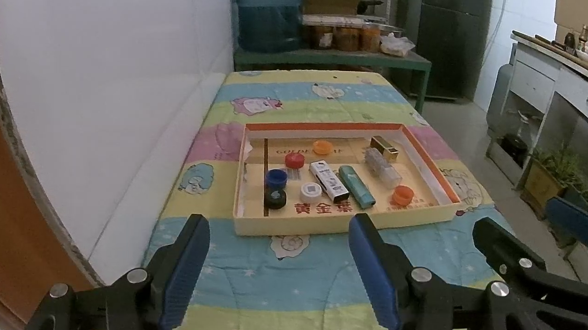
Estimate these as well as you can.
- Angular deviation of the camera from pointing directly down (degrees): 54
